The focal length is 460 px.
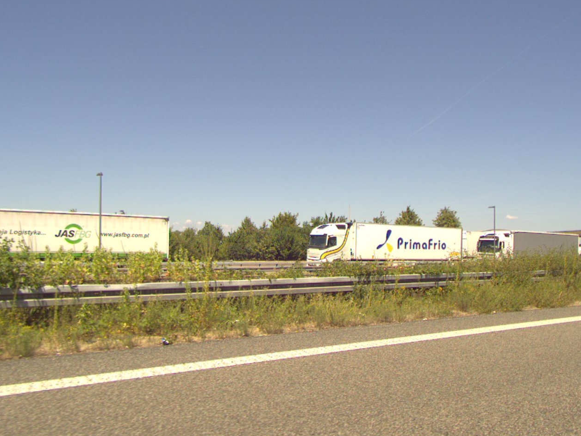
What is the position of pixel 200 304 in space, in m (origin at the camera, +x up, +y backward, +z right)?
(-1.36, -7.31, -1.48)

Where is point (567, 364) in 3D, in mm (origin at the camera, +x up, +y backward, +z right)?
(-1759, -5812, 3443)

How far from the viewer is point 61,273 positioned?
6.72 meters

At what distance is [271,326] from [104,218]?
1141 inches

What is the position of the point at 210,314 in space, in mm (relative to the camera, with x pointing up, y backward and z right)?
(-1475, -7105, -1273)

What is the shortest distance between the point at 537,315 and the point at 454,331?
286cm

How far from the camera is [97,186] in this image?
25.4 meters

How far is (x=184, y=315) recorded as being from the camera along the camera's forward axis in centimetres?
713

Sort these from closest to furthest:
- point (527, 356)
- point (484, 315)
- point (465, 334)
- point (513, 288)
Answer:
point (527, 356), point (465, 334), point (484, 315), point (513, 288)

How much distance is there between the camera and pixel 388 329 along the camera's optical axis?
7372 millimetres

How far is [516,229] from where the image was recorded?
166ft

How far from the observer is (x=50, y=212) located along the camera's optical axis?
102 ft

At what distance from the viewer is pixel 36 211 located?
30453 mm

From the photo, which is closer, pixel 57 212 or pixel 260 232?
pixel 57 212

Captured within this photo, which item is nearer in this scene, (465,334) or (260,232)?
(465,334)

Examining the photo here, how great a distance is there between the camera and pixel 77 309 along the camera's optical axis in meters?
6.48

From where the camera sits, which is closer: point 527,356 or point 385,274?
point 527,356

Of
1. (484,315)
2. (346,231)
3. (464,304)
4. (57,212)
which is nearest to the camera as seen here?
(484,315)

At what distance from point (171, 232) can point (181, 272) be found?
2900 cm

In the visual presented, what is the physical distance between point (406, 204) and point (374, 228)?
38098mm

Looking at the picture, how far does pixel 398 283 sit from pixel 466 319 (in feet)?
5.23

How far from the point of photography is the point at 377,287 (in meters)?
10.1

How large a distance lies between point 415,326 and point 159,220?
30.1 metres
